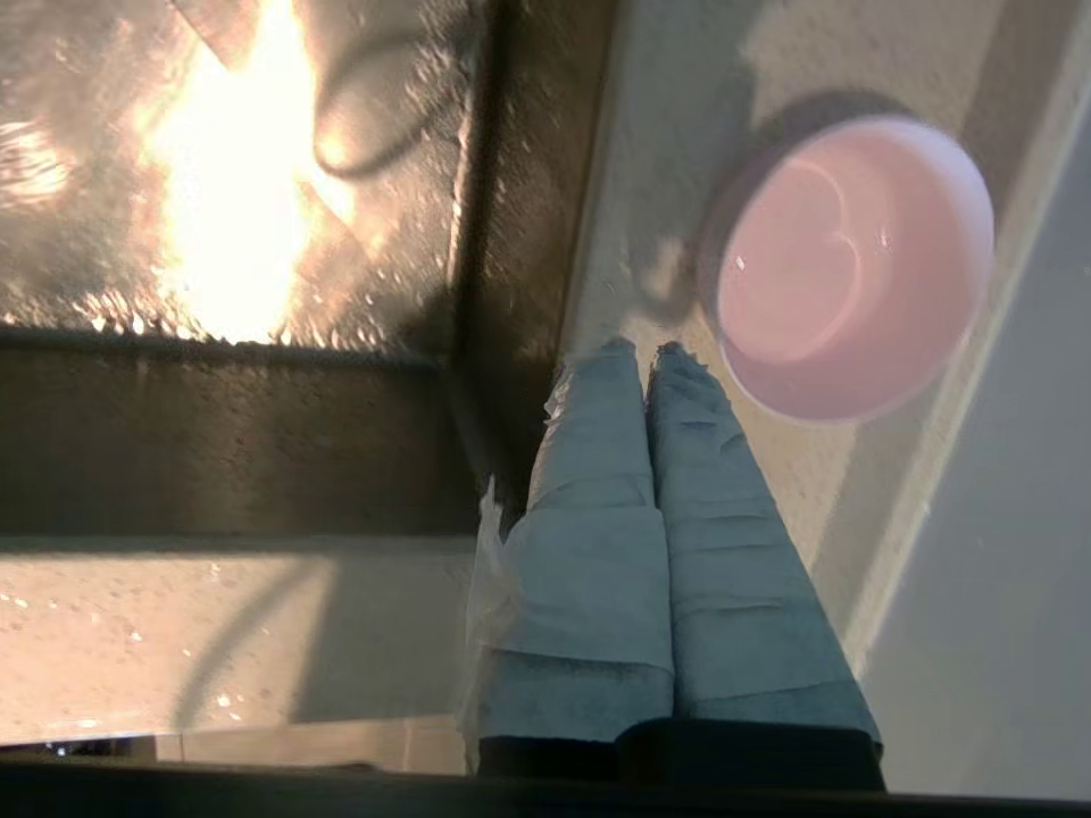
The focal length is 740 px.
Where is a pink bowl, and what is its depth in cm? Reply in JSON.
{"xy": [842, 264], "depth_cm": 33.0}
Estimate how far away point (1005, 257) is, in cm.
30.8
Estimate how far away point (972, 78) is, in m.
0.30
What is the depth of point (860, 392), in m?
0.32
